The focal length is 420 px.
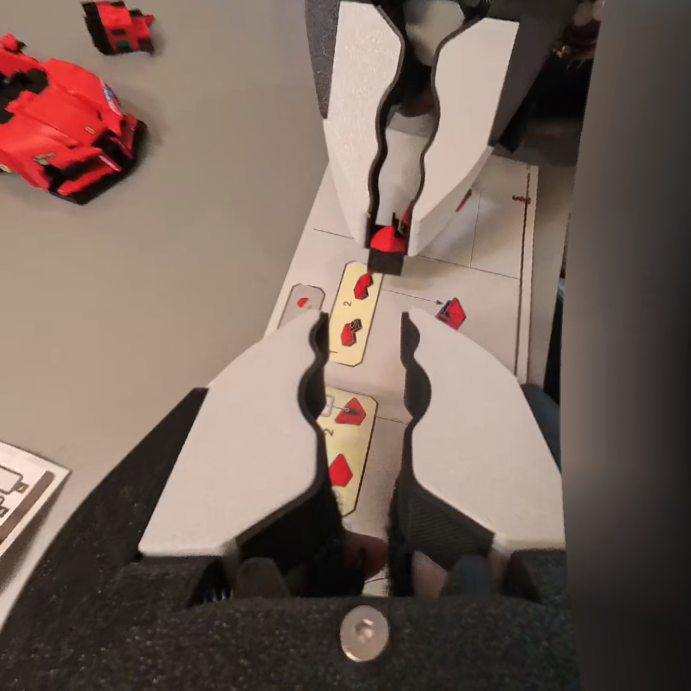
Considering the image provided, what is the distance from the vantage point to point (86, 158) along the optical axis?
0.22 metres

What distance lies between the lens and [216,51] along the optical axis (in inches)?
11.12

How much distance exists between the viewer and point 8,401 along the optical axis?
0.18 meters

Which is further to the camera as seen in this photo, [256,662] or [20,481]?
[20,481]

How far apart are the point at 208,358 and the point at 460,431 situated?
0.473 ft

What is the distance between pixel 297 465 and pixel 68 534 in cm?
3.6

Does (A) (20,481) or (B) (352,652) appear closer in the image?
(B) (352,652)

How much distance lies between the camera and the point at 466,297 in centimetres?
21.6

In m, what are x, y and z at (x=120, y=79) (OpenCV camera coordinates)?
(-0.138, -0.165, 0.266)

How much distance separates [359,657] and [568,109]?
336 millimetres

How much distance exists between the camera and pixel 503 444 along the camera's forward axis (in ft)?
0.26

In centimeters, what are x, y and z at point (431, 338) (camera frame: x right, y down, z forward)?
(2.3, -0.2, 10.9)

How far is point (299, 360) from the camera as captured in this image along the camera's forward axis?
104 millimetres

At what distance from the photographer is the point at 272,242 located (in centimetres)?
22.4

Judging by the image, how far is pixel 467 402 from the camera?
89 millimetres

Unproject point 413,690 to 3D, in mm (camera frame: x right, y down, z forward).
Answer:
(8, 37, 45)

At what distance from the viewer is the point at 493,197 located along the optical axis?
0.24m

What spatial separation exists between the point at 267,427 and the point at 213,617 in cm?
3.7

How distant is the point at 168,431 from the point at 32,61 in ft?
0.84

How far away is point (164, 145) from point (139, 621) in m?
0.26
